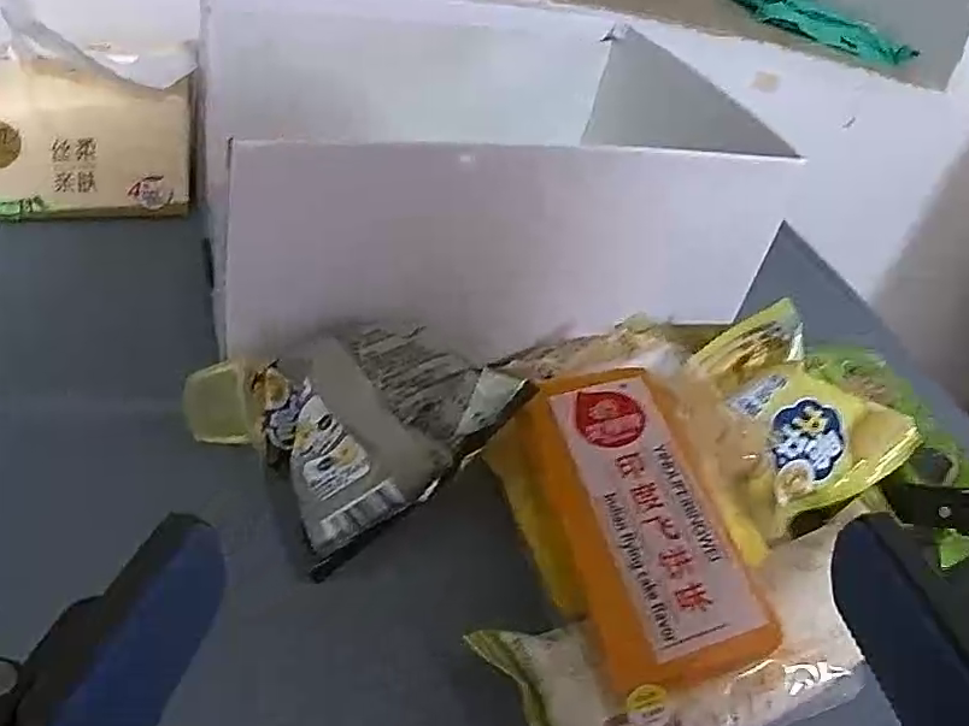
Of the dark silvery pack @ 356,447 and the tissue pack @ 78,146, how many sit further left in the photo than the tissue pack @ 78,146: none or one?
none
A tray lid slides in from the camera's right side. Which is hidden first: the pale pack @ 669,724 or the tissue pack @ 78,146?
the pale pack
Starting at the camera, which would the arm touch after the shorter straight move, the orange pack @ 657,531 or the tissue pack @ 78,146?
the orange pack
With y growing downward, would a filter keeping objects whose y is greater than the y of the tissue pack @ 78,146 keep the dark silvery pack @ 356,447?
yes
When handing tools across in bottom-to-top image order, which of the dark silvery pack @ 356,447 or the green packet @ 802,13 passes over last?
the green packet
